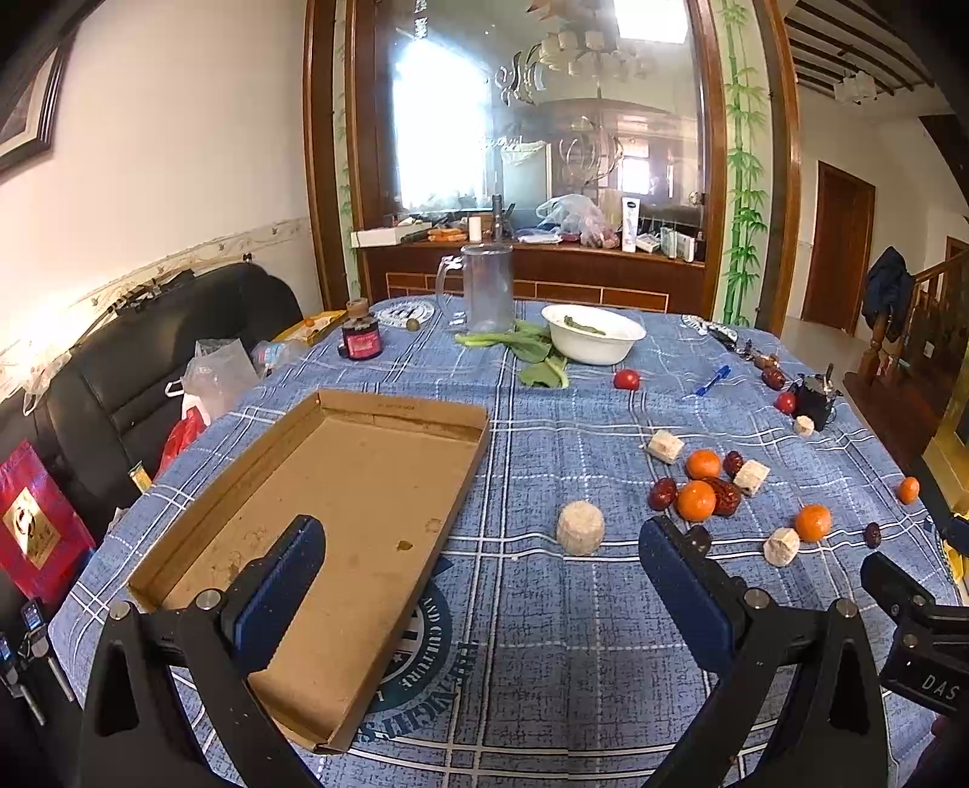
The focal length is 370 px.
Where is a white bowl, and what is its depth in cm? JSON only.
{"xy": [580, 346], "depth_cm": 47.4}
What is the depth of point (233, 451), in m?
0.350
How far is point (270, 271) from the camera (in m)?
1.366
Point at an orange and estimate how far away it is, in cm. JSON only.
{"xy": [697, 499], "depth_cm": 25.2}
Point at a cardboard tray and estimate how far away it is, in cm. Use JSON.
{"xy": [381, 469], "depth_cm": 32.9}
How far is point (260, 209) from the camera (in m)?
1.248
